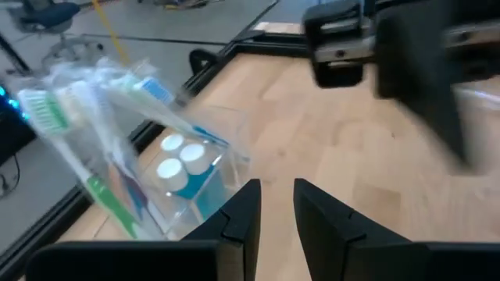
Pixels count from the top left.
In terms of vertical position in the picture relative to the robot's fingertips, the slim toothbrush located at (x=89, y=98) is further up.
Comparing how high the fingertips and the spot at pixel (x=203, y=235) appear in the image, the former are higher.
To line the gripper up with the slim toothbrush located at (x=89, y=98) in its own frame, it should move 12.0cm left and 2.6cm up.
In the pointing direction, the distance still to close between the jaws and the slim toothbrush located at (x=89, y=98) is 7.2cm.
